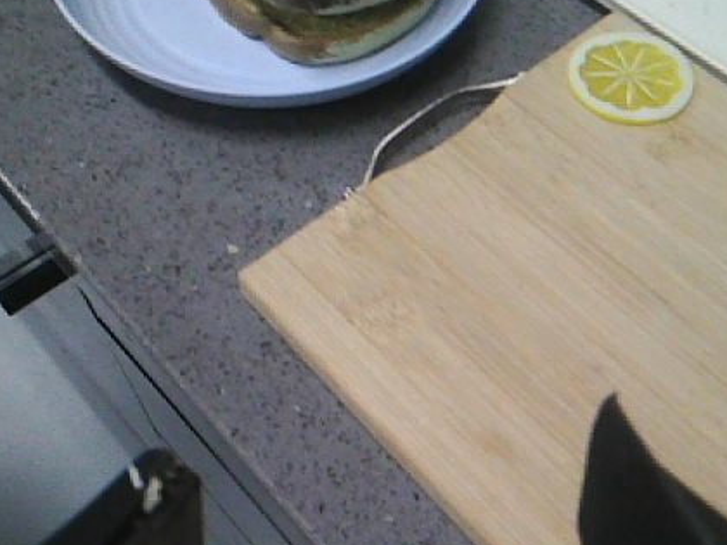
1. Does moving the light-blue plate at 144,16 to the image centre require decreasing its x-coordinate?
No.
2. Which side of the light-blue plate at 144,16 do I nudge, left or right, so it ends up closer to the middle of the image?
Left.
